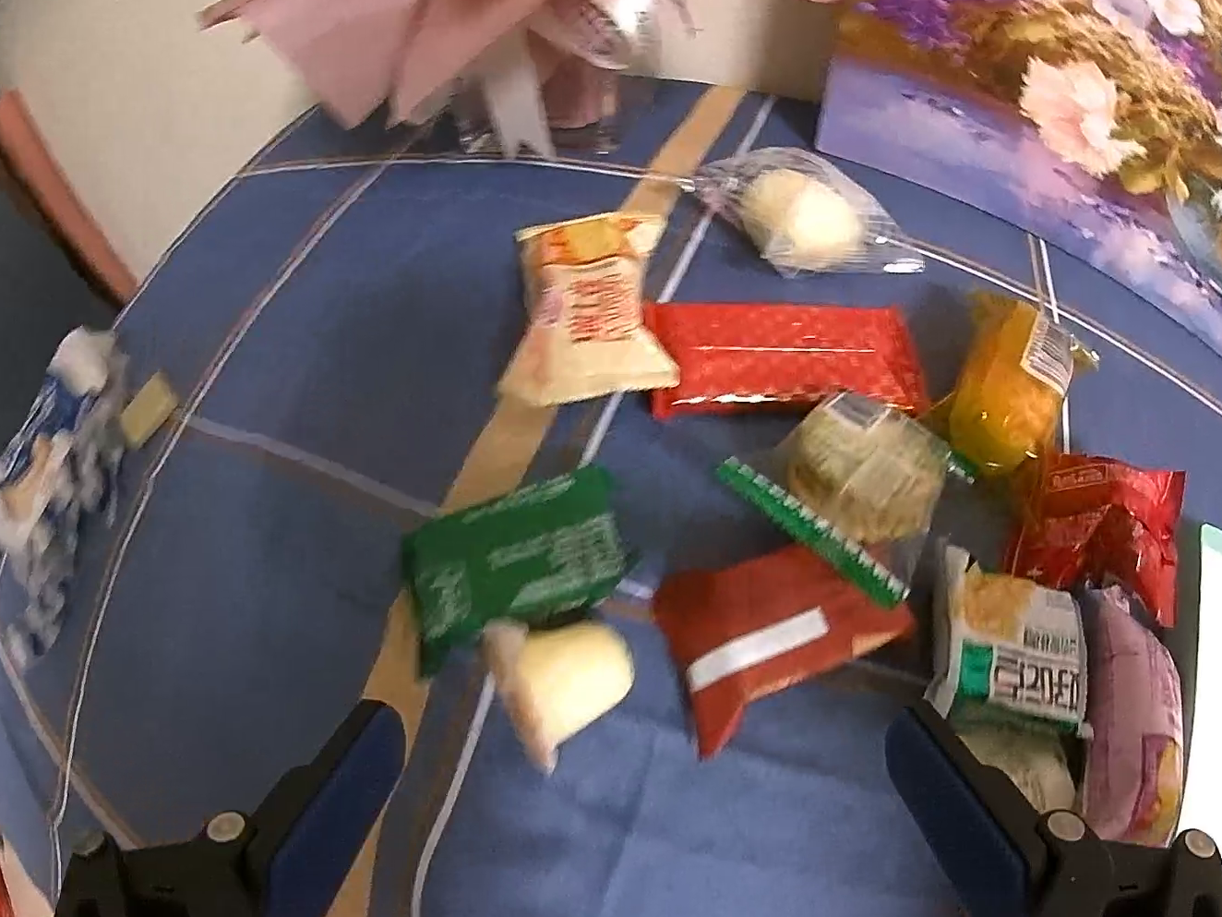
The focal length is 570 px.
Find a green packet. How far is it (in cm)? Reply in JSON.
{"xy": [540, 552], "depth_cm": 17.5}
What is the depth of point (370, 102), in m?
0.186
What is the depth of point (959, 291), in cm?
24.2
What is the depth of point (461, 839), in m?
0.167
